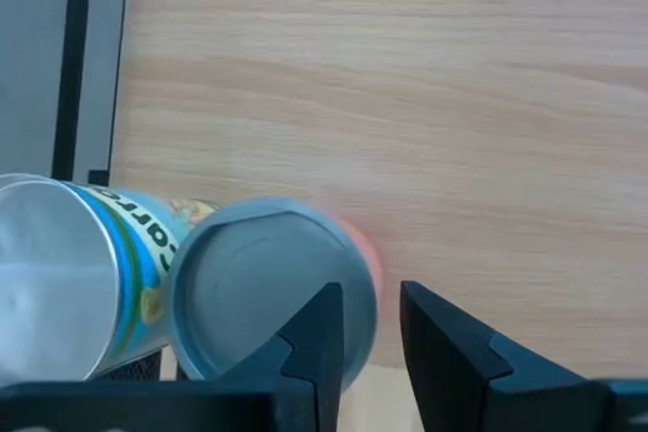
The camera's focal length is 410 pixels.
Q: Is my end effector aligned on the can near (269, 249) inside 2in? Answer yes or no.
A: yes
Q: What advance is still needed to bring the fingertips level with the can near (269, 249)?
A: 0.7in
